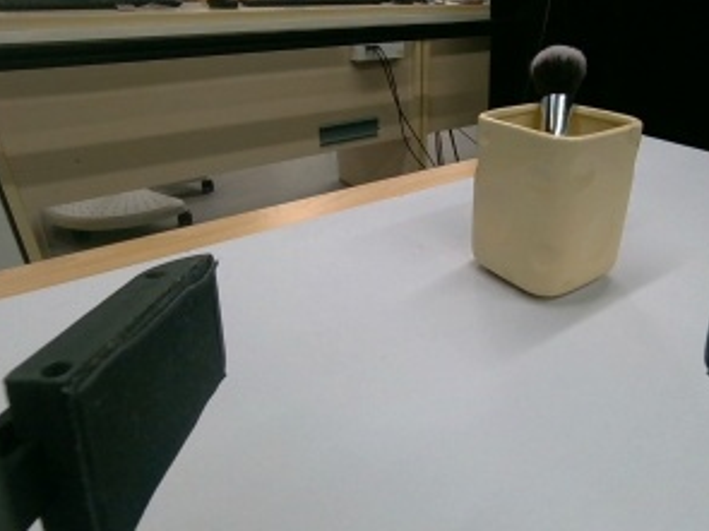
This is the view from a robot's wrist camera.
Operator: What would you say the width of the dark bristle tuft is? Answer in a sentence.
Robot: The real-world width of the dark bristle tuft is close to 35 mm.
Operator: What's the distance from my viewpoint to the dark bristle tuft? Answer in a sentence.
Robot: Measured from the camera, the dark bristle tuft is 346 mm away.
